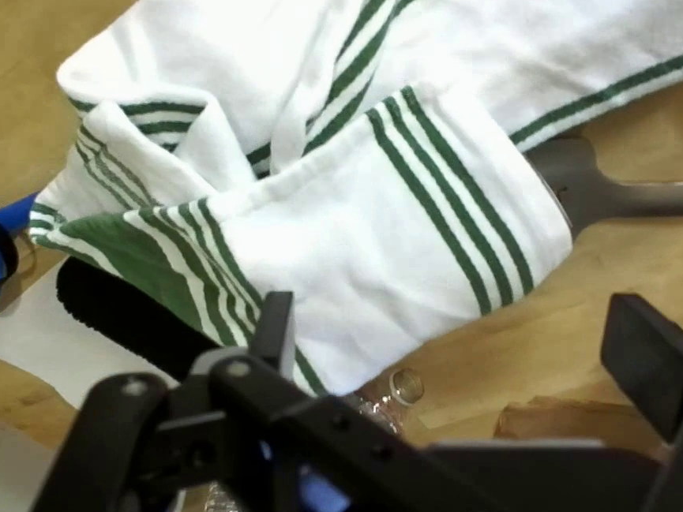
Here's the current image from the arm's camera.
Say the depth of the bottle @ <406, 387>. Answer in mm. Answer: 439 mm
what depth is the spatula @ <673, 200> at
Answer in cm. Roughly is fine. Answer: 33 cm
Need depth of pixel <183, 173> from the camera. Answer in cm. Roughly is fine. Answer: 25 cm
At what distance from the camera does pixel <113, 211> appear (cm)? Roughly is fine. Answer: 30 cm
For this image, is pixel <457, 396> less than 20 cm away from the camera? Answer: no
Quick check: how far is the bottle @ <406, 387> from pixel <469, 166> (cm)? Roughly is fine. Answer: 22 cm
